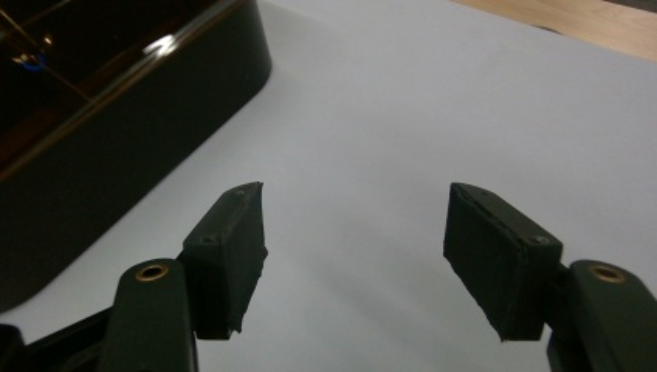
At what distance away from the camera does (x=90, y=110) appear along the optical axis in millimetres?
157

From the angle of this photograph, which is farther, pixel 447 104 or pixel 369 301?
pixel 447 104

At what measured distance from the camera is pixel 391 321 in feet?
0.52

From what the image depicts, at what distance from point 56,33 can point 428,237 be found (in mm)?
278

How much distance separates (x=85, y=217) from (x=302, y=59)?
180 mm

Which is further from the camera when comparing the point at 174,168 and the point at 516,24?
the point at 516,24

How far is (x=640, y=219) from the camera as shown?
172 millimetres

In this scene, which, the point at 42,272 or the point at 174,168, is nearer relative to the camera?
the point at 42,272

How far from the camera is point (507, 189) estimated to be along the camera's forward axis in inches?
7.40

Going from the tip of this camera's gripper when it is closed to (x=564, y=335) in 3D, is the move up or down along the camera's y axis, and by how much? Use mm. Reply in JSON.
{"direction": "down", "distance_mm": 21}

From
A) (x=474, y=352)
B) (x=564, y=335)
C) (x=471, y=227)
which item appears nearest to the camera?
(x=564, y=335)

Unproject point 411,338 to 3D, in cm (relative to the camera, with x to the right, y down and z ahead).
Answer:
(3.9, 7.1, 15.5)

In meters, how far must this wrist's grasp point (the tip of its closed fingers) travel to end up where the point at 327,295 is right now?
0.07

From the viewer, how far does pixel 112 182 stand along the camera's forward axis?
0.606 feet

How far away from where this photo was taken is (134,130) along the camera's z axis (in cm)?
17.9

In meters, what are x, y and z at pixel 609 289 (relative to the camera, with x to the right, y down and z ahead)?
(0.049, 0.018, 0.059)

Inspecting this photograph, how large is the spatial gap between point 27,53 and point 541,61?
35.0 cm

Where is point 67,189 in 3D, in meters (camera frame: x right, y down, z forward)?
(-0.130, 0.002, 0.166)

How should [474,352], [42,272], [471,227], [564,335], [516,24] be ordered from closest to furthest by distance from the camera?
[564,335] → [471,227] → [474,352] → [42,272] → [516,24]

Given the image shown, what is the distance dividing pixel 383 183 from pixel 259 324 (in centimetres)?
10.1

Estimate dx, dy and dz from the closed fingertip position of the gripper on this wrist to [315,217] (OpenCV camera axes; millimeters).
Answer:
(-16, 12, 78)

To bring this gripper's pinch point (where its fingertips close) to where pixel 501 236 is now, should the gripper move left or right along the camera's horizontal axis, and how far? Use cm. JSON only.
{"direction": "right", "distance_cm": 2.9}

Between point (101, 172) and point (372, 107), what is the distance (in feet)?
0.54

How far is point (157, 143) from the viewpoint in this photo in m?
0.20

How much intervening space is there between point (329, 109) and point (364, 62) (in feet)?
0.17

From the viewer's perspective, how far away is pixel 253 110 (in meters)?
0.24

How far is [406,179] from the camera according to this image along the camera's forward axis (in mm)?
198
